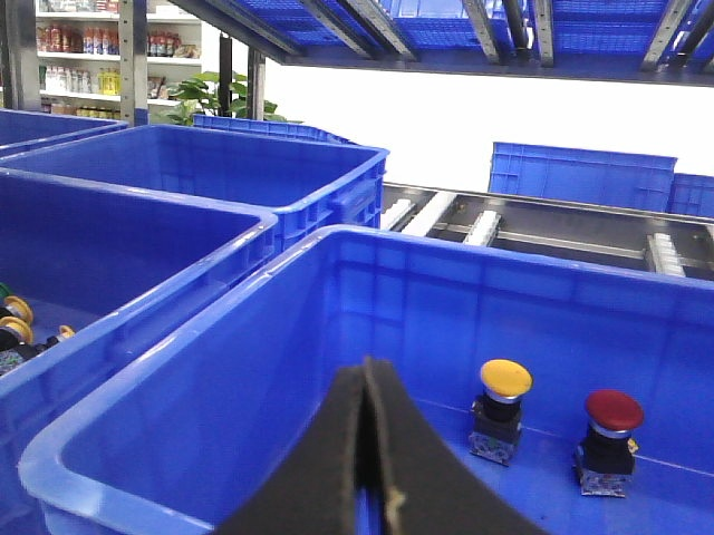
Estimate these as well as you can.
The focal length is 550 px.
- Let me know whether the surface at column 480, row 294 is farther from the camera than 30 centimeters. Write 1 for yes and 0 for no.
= 1
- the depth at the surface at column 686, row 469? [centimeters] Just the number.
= 44.2
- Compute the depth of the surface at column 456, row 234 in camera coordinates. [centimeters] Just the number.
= 108.5
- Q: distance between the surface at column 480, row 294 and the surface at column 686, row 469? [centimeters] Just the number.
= 21.3
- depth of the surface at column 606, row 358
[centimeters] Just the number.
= 43.4
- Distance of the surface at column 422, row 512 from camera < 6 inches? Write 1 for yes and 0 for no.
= 1
